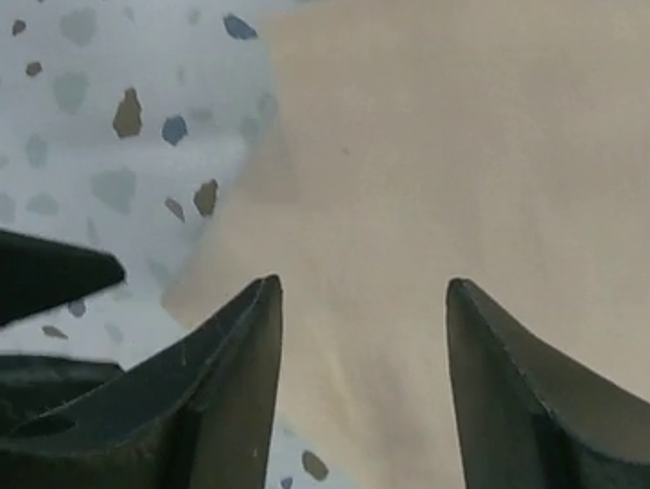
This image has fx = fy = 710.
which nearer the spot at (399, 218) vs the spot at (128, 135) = The spot at (399, 218).
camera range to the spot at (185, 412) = 81 mm.
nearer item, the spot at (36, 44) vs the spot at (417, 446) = The spot at (417, 446).
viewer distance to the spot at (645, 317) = 240 mm.
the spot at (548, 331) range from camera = 250 mm.
